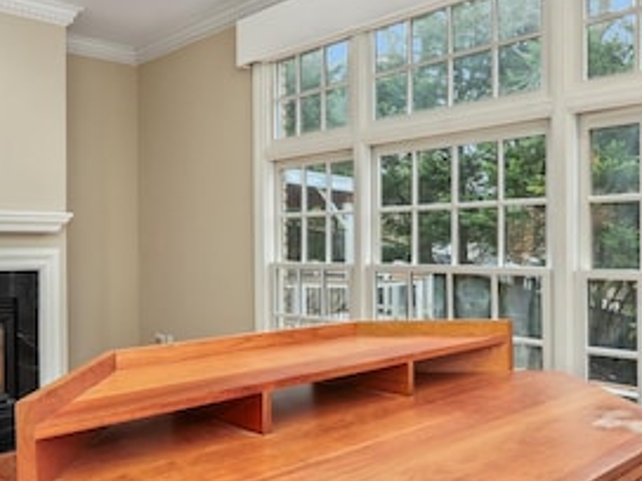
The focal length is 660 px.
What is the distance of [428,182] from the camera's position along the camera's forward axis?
11.1 ft

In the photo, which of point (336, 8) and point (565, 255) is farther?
point (336, 8)

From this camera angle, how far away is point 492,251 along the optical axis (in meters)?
3.17

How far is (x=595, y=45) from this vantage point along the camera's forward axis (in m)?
2.80

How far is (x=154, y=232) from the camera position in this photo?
4.86 meters

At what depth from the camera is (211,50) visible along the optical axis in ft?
14.4

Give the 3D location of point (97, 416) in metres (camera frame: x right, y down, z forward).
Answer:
(-0.39, 0.30, 1.13)

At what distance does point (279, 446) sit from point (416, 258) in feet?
7.35

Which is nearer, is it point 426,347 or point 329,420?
point 329,420

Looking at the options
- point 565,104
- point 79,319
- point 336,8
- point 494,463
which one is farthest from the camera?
point 79,319

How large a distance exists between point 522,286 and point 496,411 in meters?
1.52

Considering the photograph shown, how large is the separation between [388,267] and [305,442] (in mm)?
2245

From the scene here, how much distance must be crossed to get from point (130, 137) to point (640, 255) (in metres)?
3.58

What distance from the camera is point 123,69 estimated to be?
16.2ft

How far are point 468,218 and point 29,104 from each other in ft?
8.84

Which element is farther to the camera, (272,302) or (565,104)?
(272,302)

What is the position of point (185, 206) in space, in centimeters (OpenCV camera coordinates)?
(-97, -25, 461)

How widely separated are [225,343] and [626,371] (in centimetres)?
180

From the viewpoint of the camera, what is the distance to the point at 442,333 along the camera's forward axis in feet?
6.78

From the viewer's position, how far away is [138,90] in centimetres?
499

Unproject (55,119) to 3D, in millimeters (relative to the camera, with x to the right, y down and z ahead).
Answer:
(-1715, -783, 4034)

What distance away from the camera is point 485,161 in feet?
10.4

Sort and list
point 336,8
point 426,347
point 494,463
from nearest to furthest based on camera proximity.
point 494,463, point 426,347, point 336,8
